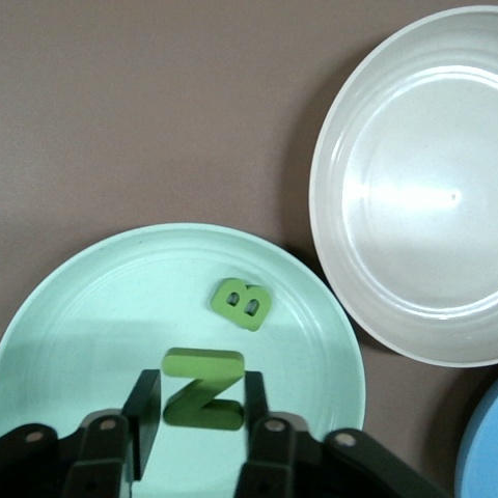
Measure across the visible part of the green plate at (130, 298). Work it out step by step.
Actual size ~ 17.5 cm
Opposite edges: (5, 333), (352, 329)
Apparent size = sqrt((352 - 5)**2 + (333 - 329)**2) = 347 px
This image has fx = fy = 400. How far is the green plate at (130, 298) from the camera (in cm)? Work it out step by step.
Distance from the camera = focal length * actual size / apparent size = 400 * 17.5 / 347 = 20.2 cm
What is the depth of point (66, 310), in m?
0.212
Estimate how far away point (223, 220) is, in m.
0.230
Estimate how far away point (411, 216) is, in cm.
23.9
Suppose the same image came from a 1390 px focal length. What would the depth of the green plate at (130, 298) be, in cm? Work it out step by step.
Distance from the camera = focal length * actual size / apparent size = 1390 * 17.5 / 347 = 70.1 cm
